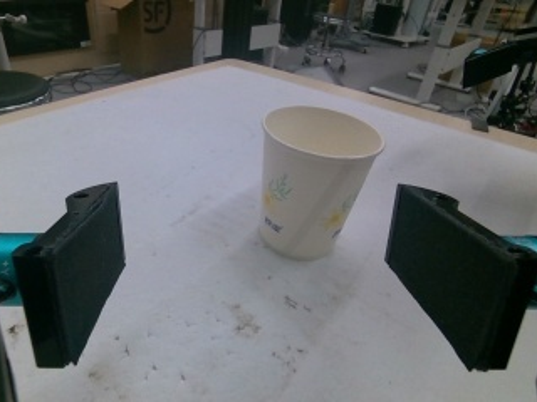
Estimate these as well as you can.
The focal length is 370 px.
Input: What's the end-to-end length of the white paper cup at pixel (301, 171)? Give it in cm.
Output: 9.6 cm
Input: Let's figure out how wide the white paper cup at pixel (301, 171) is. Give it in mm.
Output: 59 mm
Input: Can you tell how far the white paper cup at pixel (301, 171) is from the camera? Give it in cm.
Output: 19.6 cm
